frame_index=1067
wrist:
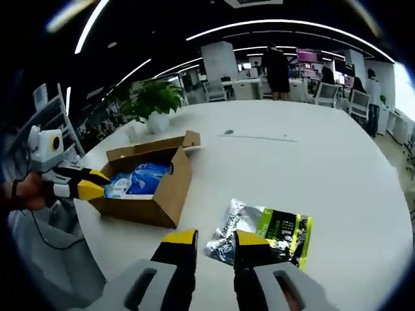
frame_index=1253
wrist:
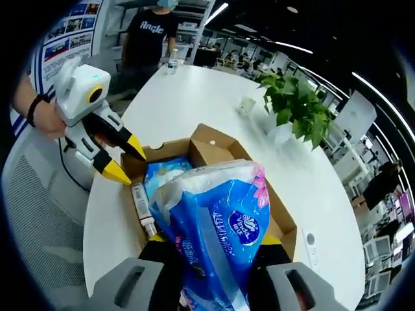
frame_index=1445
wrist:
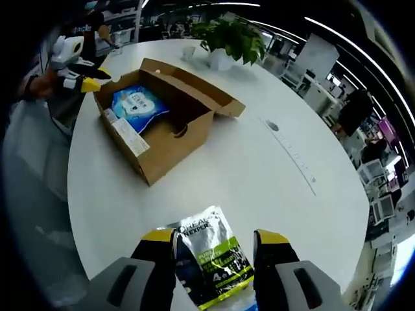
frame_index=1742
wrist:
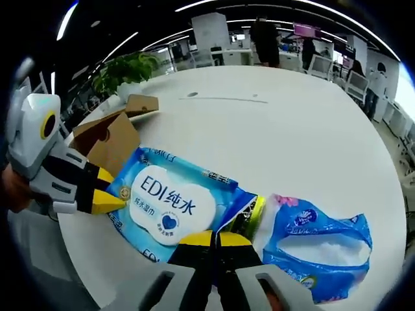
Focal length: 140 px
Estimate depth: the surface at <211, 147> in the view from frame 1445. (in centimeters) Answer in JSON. {"estimate_cm": 30.4}
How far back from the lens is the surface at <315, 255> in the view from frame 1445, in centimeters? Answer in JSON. {"estimate_cm": 21.8}
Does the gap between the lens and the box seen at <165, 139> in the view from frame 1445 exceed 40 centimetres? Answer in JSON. {"estimate": false}
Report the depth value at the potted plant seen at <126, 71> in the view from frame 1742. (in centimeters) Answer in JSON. {"estimate_cm": 45.1}
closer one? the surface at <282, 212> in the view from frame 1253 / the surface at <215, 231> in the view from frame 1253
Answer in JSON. {"estimate": "surface at <215, 231> in the view from frame 1253"}
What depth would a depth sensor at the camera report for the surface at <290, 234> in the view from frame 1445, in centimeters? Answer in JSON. {"estimate_cm": 23.8}
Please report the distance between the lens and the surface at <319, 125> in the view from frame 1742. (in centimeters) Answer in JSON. {"estimate_cm": 23.3}
